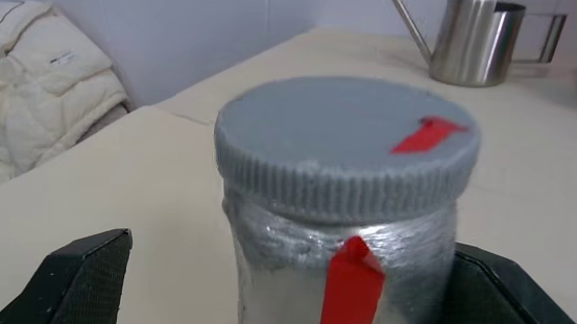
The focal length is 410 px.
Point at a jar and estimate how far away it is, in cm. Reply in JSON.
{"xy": [342, 281], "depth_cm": 6.9}
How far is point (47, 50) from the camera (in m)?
0.82
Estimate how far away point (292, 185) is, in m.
0.06
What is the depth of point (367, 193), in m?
0.06
